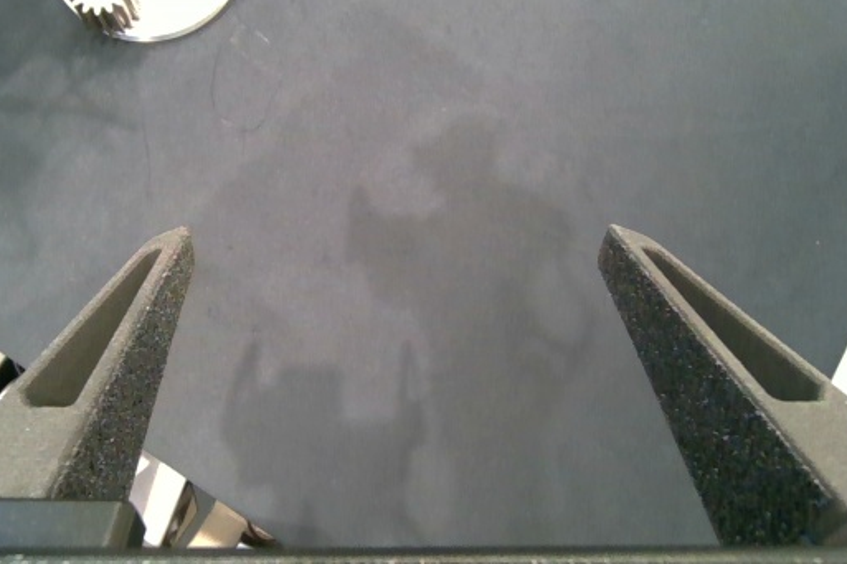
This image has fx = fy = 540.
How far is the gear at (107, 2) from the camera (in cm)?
37.1
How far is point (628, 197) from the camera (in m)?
0.390
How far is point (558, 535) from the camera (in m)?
0.353
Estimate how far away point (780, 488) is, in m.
0.071
